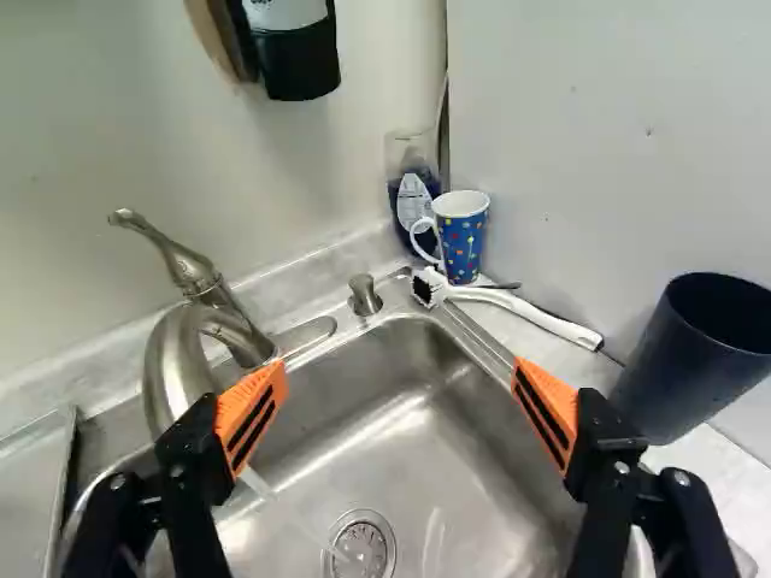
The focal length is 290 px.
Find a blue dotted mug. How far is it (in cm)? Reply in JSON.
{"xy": [464, 241], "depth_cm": 45.0}
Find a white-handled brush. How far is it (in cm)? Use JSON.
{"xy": [529, 317], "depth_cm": 43.0}
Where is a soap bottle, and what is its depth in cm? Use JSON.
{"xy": [412, 199], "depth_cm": 47.8}
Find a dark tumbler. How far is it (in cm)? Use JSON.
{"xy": [693, 361], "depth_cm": 21.1}
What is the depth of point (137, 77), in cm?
30.3
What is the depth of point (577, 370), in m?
0.371
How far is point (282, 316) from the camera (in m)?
0.525
